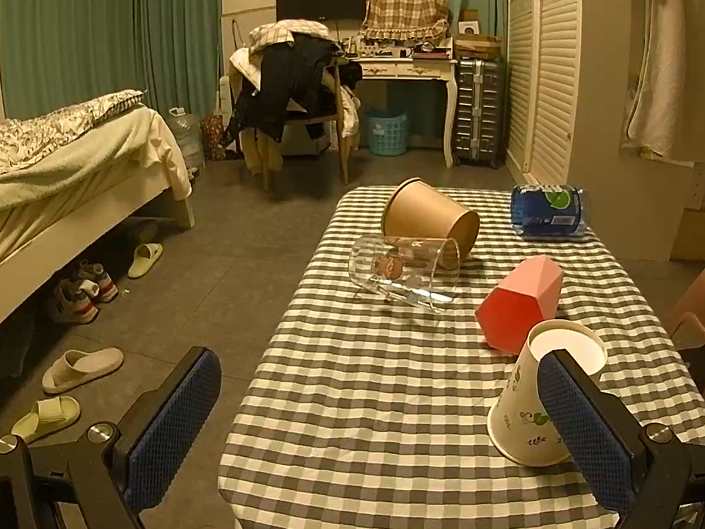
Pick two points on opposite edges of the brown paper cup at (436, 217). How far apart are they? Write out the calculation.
Real size: about 11.1 cm
Opposite edges: (387, 202), (478, 230)
Apparent size = sqrt((478 - 387)^2 + (230 - 202)^2) = 95 px
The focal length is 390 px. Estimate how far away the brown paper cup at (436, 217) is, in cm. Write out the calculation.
Distance = focal length * real size / apparent size = 390 * 11.1 / 95 = 45.6 cm
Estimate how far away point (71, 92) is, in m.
2.147
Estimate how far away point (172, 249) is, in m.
1.528
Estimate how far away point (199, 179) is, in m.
2.372
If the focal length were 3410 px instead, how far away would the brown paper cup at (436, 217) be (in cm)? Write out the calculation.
Distance = focal length * real size / apparent size = 3410 * 11.1 / 95 = 398.4 cm
